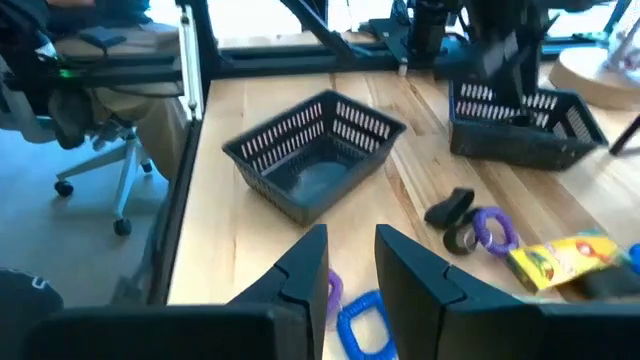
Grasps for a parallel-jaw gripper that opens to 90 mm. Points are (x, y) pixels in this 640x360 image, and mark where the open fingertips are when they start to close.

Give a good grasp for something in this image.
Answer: [[358, 158], [394, 174]]

